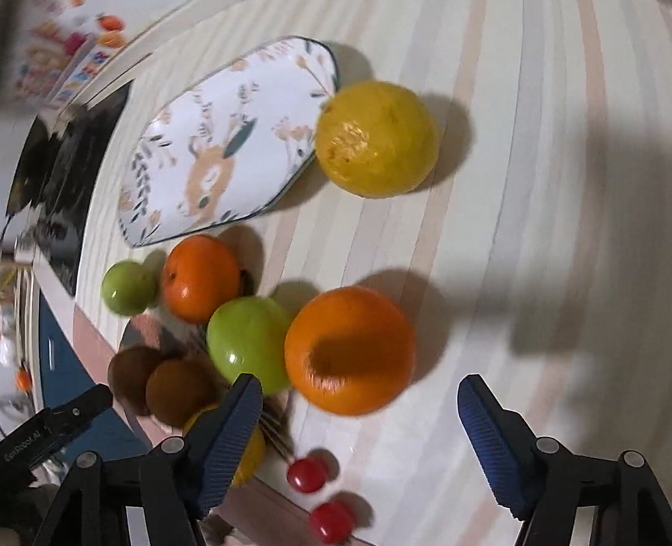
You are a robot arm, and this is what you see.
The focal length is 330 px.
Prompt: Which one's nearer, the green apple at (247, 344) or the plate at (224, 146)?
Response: the green apple

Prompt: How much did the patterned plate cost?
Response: I can't tell the plate's price from a photo.

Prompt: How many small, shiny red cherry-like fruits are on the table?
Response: Two

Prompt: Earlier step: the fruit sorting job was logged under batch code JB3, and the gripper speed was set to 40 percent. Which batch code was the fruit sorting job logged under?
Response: JB3

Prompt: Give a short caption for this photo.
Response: Robot gripper above fruit and a patterned plate

